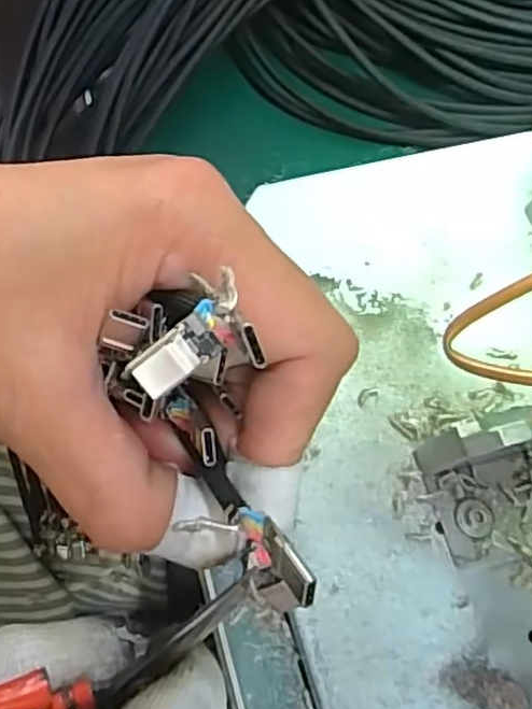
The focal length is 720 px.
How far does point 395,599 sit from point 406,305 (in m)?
0.105

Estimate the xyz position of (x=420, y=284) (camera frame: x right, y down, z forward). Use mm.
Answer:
(57, -27, 284)

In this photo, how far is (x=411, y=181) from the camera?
29.8 cm

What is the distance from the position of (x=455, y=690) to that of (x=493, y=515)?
0.185ft

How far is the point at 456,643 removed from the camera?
0.798 ft

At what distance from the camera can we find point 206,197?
0.141m

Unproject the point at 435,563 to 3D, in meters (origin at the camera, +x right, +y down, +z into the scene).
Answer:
(0.054, 0.068, 0.250)

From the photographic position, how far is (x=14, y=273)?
0.138m

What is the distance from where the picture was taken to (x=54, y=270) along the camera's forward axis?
0.454 feet

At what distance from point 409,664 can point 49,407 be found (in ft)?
0.514

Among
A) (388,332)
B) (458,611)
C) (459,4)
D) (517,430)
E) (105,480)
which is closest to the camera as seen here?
(105,480)

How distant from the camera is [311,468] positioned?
0.830 feet

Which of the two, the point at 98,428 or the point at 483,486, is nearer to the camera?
the point at 98,428

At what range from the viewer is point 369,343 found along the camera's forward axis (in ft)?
0.893

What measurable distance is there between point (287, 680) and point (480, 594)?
0.227 feet

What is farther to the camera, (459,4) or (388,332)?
(459,4)

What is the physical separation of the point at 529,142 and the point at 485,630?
0.635 feet

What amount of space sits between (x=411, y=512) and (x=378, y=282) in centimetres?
8.5

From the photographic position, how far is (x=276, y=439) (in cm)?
15.0

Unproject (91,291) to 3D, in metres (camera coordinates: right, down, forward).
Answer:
(-0.035, -0.013, 0.140)

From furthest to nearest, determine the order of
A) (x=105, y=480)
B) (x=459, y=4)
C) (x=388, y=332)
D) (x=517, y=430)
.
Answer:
(x=459, y=4) > (x=388, y=332) > (x=517, y=430) > (x=105, y=480)

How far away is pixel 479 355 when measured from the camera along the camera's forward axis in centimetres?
27.9
